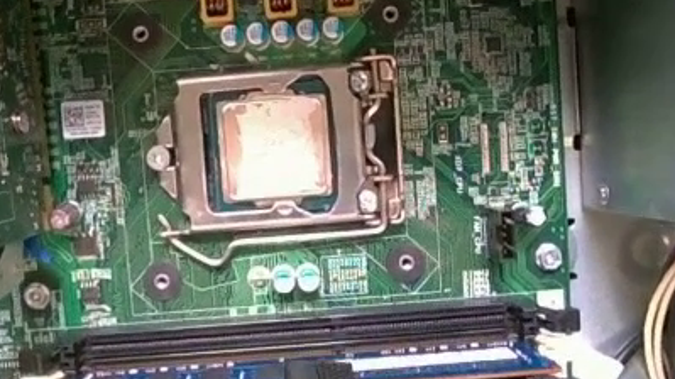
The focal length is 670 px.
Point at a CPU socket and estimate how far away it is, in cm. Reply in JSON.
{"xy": [291, 154], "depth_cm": 19.8}
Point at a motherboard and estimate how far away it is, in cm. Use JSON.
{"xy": [214, 66], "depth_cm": 20.0}
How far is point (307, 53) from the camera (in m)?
0.199
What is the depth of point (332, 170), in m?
0.199
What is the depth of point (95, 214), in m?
0.205
